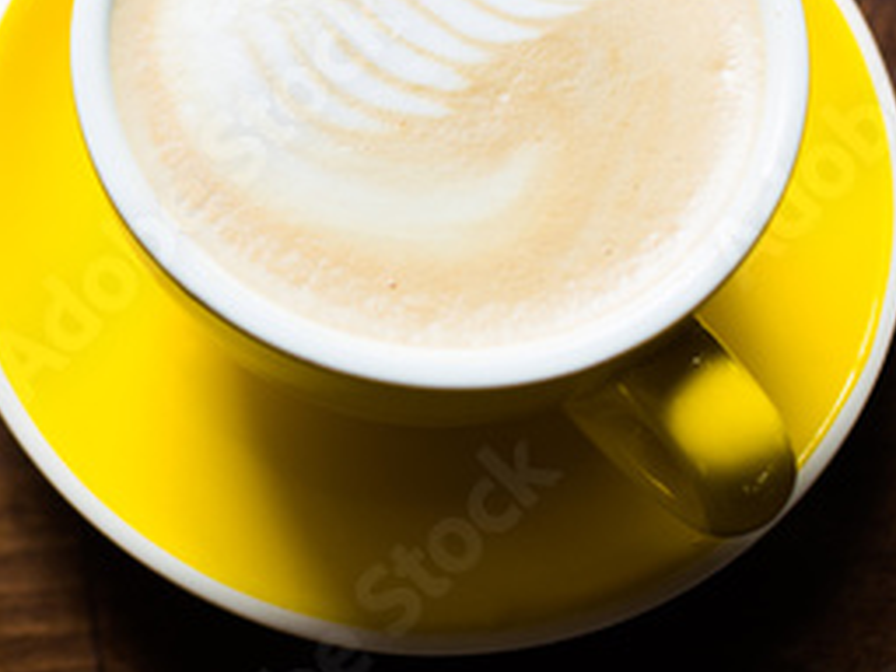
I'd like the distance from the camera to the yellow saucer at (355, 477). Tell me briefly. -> About 0.374 meters.
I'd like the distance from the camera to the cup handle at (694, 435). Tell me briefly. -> About 0.330 meters.
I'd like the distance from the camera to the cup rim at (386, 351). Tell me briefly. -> About 0.329 meters.
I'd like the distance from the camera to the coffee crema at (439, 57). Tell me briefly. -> About 0.342 meters.
